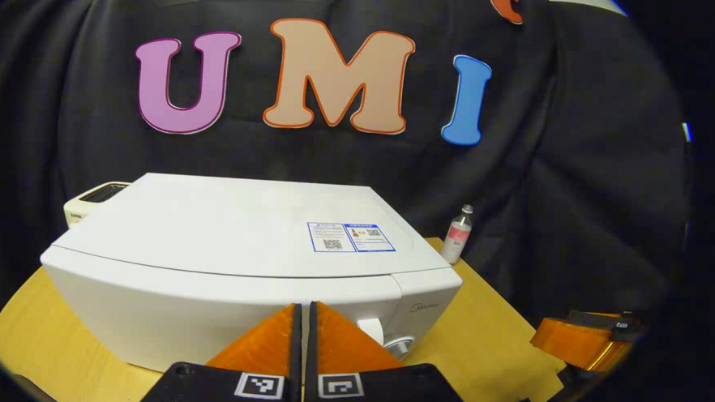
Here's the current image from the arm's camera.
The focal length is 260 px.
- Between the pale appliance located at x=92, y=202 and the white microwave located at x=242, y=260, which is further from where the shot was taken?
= pale appliance
